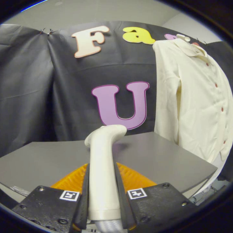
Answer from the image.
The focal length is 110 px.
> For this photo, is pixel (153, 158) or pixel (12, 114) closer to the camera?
Pixel (153, 158).
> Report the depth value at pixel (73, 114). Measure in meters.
Around 0.554 m.
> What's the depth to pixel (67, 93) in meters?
Around 0.532 m.
